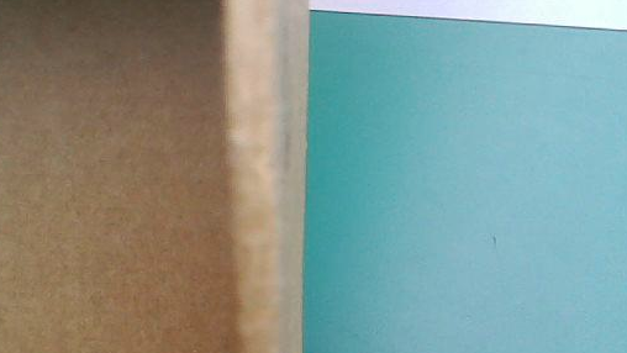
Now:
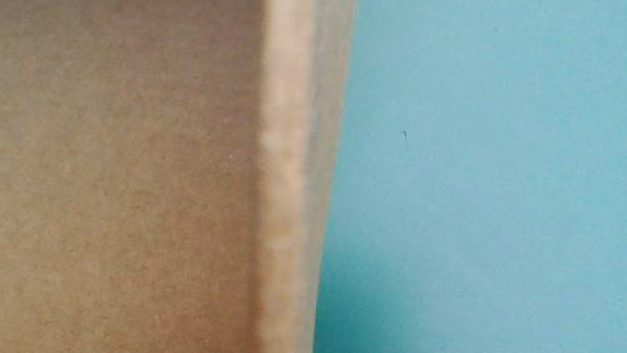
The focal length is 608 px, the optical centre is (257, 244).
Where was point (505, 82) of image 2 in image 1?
[574, 205]
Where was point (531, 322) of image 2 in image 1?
out of view
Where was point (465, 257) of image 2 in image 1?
[534, 345]
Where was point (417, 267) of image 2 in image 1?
[491, 349]
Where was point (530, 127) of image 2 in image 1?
[595, 243]
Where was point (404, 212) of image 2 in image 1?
[482, 302]
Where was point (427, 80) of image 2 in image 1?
[507, 198]
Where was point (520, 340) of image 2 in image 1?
out of view
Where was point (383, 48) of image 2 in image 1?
[471, 169]
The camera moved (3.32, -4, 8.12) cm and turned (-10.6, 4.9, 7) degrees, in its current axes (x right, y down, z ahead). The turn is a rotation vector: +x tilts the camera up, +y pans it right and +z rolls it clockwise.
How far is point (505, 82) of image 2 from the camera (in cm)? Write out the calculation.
In image 1: (574, 205)
Lens distortion: small
Without the rotation = (574, 205) rotated by (10.6, -4.9, -7) degrees = (506, 58)
Parallax in y = 58 − 82 = -24 px
Pixels from centre = 58 − 244 = -186 px
Depth = (focal length × move down − pixels from centre × move ahead) / parallax = (608 × (-4) − (-186) × 8.12) / (-24) = (-2432 − (-1510.32)) / (-24) = -921.68 / (-24) = 38.4 cm
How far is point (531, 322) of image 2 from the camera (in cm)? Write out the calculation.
In image 1: out of view, so can't triangulate
Estimated depth ≈ 34.7 cm
